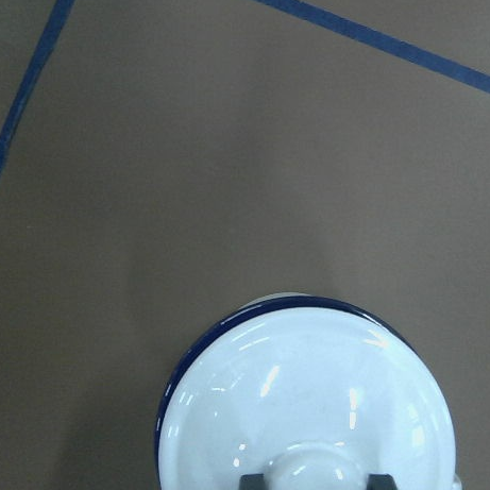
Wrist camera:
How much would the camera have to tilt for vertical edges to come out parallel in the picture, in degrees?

88 deg

